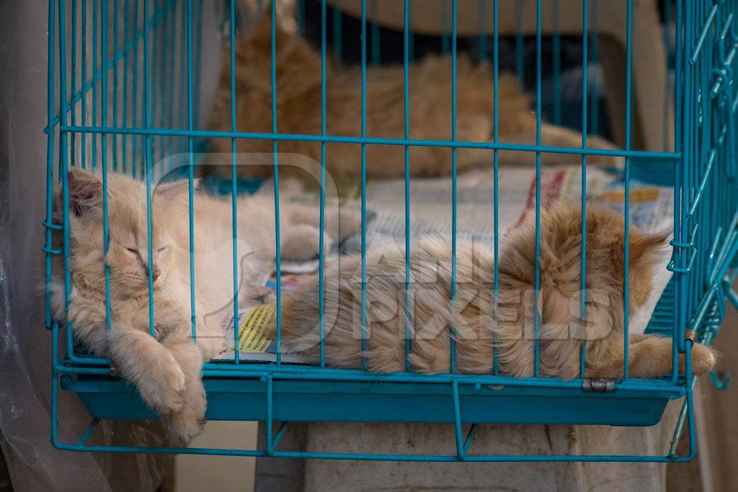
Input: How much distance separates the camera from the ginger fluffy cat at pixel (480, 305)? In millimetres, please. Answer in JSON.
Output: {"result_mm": 886}
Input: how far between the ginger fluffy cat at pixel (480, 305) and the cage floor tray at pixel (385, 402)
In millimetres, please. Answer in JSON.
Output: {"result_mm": 104}
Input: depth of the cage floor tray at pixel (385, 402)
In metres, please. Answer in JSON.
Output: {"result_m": 0.906}
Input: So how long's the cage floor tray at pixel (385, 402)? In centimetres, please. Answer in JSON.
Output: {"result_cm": 45.4}
